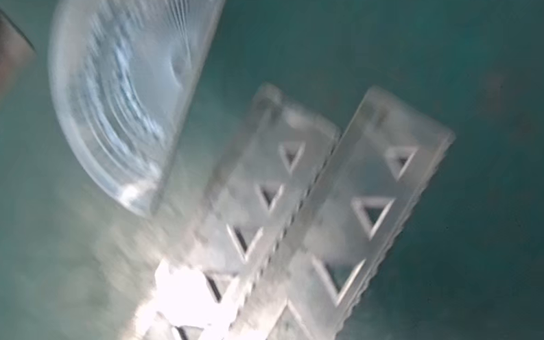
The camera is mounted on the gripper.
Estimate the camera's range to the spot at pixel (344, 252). 16 cm from the camera.
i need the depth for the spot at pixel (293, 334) About 16 cm.
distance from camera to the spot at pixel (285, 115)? Somewhere near 16 cm.
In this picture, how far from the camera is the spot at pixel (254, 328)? Maybe 16 cm.
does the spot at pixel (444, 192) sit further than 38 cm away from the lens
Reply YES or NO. NO
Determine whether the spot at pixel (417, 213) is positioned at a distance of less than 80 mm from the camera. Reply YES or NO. NO
